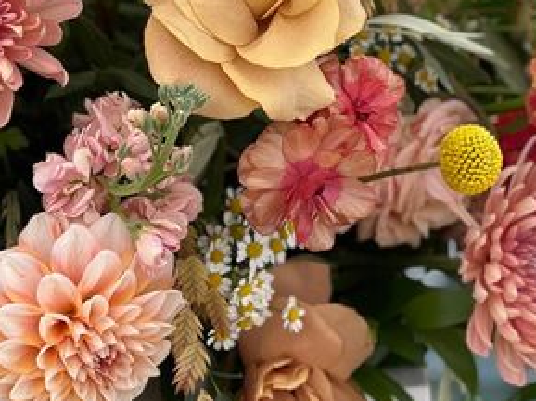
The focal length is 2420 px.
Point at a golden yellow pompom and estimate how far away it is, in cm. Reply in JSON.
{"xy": [470, 160], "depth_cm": 102.4}
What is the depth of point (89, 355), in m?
0.942
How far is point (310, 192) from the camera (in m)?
1.011
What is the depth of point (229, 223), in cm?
106.5
